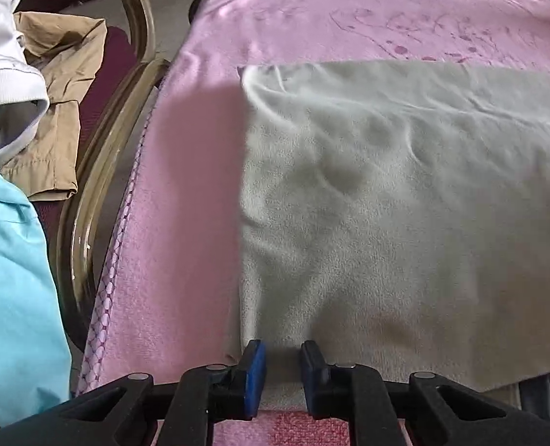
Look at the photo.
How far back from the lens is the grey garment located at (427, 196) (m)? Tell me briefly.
The distance from the camera to the grey garment located at (427, 196) is 0.184 metres.

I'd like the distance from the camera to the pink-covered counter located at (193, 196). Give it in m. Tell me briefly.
The pink-covered counter located at (193, 196) lies at roughly 0.223 metres from the camera.

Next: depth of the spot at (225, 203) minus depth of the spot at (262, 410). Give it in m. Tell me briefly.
In this image, the spot at (225, 203) is behind the spot at (262, 410) by roughly 0.067 metres.

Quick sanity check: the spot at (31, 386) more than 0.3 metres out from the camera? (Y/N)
N

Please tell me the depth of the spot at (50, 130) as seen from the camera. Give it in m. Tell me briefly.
From the viewpoint of this photo, the spot at (50, 130) is 0.199 metres away.

